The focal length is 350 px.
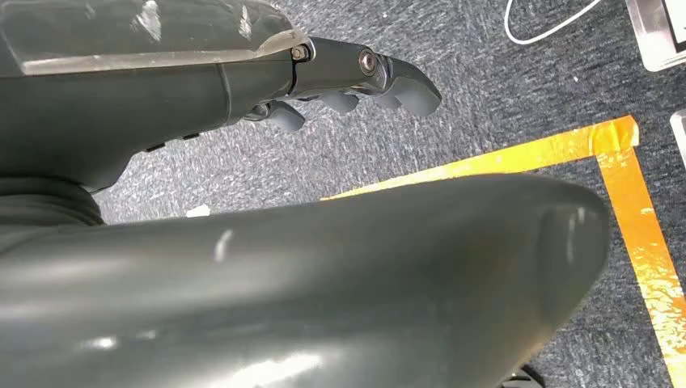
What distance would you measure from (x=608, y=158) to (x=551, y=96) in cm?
12.0

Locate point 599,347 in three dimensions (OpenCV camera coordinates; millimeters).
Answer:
(382, 234, 515)

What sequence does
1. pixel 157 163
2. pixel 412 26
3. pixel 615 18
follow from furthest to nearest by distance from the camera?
pixel 157 163, pixel 412 26, pixel 615 18

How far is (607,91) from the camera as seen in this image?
48.2 centimetres

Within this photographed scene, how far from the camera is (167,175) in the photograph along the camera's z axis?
1.305 m

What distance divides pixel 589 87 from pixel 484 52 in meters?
0.167

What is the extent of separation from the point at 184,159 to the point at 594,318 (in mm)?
1212

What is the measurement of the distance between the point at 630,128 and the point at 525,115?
0.135 m

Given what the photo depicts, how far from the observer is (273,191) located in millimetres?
945

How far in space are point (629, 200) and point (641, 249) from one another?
0.068 m

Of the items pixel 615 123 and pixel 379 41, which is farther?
pixel 379 41

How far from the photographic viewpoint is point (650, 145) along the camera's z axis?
18.06 inches

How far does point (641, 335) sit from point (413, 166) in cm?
42.3

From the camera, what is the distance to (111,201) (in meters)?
1.629

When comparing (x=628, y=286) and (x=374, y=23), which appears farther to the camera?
(x=374, y=23)

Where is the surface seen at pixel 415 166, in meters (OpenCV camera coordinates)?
(0.140, -0.047, 0.680)

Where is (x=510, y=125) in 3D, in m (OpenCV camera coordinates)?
(0.272, -0.107, 0.566)

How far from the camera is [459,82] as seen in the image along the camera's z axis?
2.004 ft

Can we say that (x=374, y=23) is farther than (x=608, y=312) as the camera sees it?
Yes

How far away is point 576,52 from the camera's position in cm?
50.1

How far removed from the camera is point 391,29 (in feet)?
2.232

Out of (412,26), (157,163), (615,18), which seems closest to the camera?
(615,18)

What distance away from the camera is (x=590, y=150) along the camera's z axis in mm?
501
